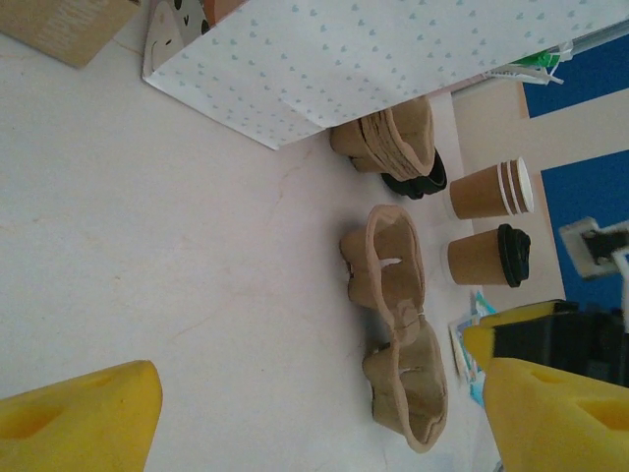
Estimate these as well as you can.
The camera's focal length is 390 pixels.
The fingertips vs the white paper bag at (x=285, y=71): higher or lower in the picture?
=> lower
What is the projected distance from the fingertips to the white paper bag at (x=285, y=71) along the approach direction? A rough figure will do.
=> ~6 inches
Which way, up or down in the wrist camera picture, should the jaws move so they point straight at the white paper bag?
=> up
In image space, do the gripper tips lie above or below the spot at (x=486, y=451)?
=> above
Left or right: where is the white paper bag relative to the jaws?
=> left
